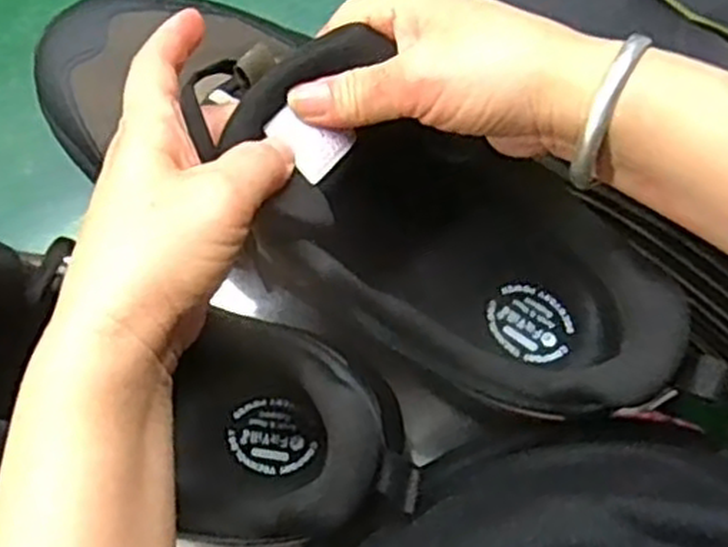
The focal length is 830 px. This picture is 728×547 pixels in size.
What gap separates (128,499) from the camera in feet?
0.82

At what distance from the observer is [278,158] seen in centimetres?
29.8

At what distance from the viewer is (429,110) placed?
0.29m

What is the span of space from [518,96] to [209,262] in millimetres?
117

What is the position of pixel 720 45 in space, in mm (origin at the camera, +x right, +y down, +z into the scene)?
(170, -109, 397)

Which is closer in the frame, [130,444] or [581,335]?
[130,444]

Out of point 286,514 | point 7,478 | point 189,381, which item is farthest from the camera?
point 189,381

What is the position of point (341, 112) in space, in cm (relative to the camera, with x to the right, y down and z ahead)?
(-0.9, -6.0, 30.8)

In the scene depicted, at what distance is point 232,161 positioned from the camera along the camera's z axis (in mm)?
280

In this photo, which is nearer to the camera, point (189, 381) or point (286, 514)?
point (286, 514)

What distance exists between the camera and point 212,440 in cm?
40.0

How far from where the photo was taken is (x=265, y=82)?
309mm

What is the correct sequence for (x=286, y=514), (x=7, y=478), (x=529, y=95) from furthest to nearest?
1. (x=286, y=514)
2. (x=529, y=95)
3. (x=7, y=478)

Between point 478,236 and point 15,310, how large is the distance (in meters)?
0.22

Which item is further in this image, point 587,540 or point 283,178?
point 283,178

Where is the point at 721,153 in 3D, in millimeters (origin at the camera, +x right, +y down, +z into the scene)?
(112, -38, 264)

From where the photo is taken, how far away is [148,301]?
25.5 centimetres

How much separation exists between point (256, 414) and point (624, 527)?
0.19 meters

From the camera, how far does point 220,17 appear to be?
397mm

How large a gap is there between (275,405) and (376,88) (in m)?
0.18

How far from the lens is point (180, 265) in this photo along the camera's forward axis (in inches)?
10.17

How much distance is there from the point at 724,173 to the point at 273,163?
0.15 m

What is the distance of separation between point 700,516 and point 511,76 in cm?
15.4
